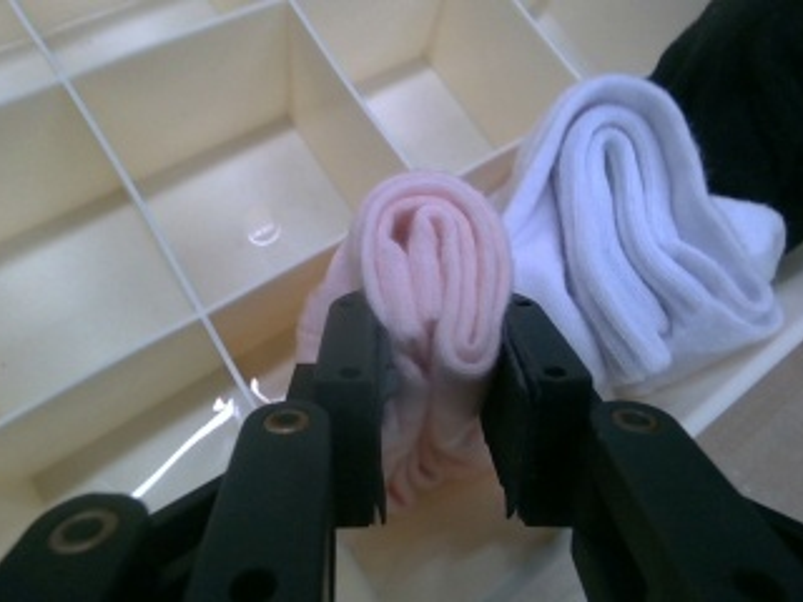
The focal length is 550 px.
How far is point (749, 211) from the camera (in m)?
0.124
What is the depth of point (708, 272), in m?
0.102
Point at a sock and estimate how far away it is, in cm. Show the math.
Pixel: (646, 257)
Edge pixels: (540, 123), (728, 352)
Apparent size = √((728 - 540)² + (352 - 123)²) = 296 px
Physical size ≈ 5.7 cm
Distance from the camera = focal length · physical size / apparent size = 550 · 5.7 / 296 = 10.6 cm
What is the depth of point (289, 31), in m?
0.144
